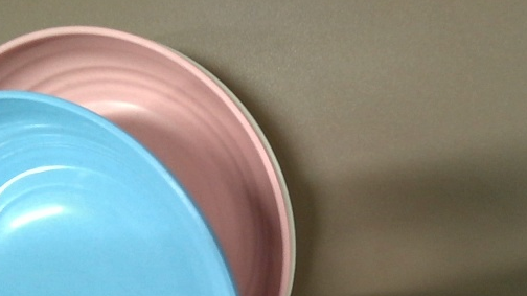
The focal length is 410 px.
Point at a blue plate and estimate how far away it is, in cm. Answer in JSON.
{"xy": [85, 282], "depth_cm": 17.2}
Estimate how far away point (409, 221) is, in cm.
19.8
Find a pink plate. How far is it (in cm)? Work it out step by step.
Location: (133, 81)
Opposite edges: (10, 41), (294, 247)
Apparent size = √((294 - 10)² + (247 - 41)²) = 351 px
True size ≈ 16.1 cm
Distance from the camera = focal length · true size / apparent size = 410 · 16.1 / 351 = 18.8 cm
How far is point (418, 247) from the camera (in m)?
0.199
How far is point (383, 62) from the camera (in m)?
0.189
